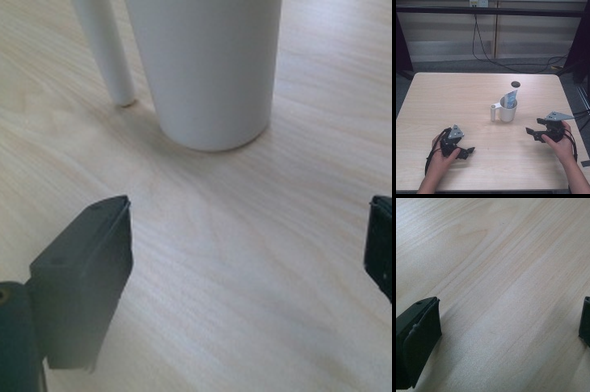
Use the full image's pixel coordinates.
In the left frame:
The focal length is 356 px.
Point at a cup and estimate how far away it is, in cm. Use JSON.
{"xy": [208, 66], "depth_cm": 16.1}
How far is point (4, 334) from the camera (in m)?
0.05
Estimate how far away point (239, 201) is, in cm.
18.4
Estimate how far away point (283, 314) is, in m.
0.15
